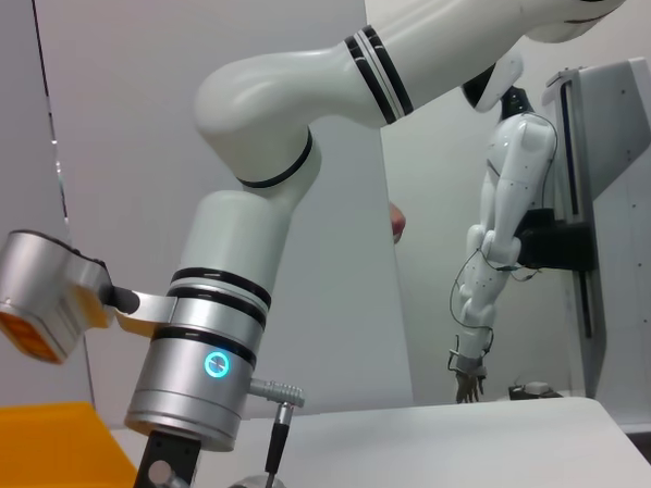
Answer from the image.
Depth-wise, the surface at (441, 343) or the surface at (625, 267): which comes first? surface at (625, 267)
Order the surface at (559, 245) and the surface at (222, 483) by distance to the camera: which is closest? surface at (222, 483)
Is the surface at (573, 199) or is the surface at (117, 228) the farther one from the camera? surface at (573, 199)
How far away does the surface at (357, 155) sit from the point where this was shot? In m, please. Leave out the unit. 0.78
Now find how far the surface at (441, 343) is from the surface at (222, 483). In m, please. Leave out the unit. 1.97
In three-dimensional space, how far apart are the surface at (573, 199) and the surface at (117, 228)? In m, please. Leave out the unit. 1.49
